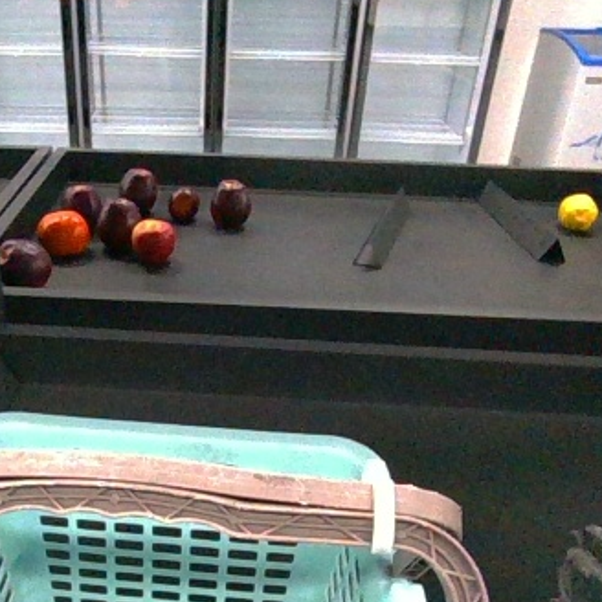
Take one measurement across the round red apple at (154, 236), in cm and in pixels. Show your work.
Actual size: about 7.7 cm
Opposite edges: (154, 219), (154, 265)
Size in pixels = 265 - 219 = 46 px
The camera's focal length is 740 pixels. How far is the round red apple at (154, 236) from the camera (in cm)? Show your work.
Depth = focal length * actual size / size in pixels = 740 * 7.7 / 46 = 123.9 cm
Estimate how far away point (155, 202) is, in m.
1.474
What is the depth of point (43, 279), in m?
1.126
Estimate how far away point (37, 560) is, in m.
0.561
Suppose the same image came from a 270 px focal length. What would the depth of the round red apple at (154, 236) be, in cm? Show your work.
Depth = focal length * actual size / size in pixels = 270 * 7.7 / 46 = 45.2 cm
